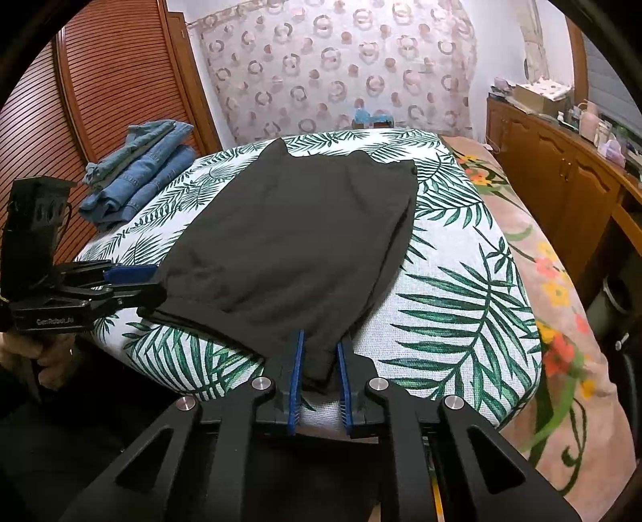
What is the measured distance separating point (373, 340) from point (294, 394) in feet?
0.25

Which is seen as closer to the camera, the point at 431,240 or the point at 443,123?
the point at 431,240

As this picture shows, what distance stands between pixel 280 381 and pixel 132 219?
17.77 inches

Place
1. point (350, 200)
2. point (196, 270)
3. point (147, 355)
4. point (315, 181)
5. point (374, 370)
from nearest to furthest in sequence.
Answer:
1. point (374, 370)
2. point (147, 355)
3. point (196, 270)
4. point (350, 200)
5. point (315, 181)

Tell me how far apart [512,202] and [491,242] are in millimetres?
720

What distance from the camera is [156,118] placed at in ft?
2.83

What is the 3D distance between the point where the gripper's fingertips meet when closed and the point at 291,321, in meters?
0.03

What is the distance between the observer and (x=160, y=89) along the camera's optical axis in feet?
2.69

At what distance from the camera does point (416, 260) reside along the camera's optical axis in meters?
0.18

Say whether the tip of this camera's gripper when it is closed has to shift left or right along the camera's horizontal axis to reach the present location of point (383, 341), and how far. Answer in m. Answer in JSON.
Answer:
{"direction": "right", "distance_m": 0.037}

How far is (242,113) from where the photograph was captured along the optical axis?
1.89m

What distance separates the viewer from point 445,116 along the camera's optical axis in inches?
59.60

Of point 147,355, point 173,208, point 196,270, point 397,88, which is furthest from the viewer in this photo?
point 397,88

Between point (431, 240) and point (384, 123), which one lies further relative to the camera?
point (384, 123)

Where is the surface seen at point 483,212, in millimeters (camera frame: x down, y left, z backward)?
(-63, -164, -205)

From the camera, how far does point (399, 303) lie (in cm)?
15.4

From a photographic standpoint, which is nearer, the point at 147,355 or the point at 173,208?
the point at 147,355

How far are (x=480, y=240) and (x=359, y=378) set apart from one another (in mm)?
169

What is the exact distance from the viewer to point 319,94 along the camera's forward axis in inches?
65.71

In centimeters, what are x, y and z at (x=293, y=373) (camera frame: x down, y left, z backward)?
(3.6, 0.9, -8.7)

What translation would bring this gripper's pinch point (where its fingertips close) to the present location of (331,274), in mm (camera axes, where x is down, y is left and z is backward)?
(-37, -9, -42)

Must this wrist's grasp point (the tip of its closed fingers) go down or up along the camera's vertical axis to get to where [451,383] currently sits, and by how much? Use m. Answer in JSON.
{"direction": "down", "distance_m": 0.020}

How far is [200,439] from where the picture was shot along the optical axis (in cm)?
5.8

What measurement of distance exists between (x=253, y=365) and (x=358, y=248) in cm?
11.0

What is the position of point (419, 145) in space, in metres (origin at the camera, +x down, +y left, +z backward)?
(-0.212, -0.167, -0.349)

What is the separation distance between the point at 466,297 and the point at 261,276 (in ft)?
0.47

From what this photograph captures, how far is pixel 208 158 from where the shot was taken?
1.615 ft
